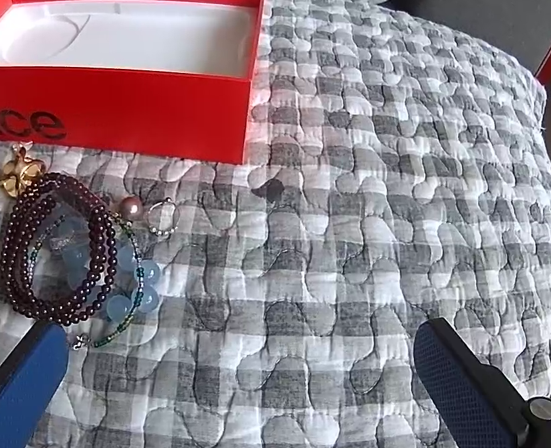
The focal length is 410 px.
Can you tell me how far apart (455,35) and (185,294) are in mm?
332

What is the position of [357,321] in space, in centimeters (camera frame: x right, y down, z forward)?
(3.7, 4.3, 17.7)

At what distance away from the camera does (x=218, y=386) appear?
0.506ft

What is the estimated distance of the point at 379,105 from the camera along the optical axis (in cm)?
25.9

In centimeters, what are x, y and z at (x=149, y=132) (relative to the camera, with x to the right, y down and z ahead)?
(-6.4, -4.6, 19.8)

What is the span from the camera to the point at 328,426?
0.15 m

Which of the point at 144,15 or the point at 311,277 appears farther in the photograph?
the point at 144,15

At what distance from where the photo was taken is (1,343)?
0.480 feet

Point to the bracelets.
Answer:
(60,252)

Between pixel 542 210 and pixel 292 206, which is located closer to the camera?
pixel 292 206

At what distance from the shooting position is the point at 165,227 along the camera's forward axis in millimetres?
191

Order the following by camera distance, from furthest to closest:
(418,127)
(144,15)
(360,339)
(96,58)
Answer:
1. (418,127)
2. (144,15)
3. (96,58)
4. (360,339)

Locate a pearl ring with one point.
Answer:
(161,213)

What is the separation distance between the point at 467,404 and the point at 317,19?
0.31 meters

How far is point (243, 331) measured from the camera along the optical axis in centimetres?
16.9

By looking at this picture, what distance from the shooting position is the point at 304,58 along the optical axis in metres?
0.27

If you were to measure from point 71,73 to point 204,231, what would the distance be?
0.323 ft

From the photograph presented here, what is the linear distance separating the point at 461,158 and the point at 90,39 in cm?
24.1

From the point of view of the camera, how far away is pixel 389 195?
218 millimetres
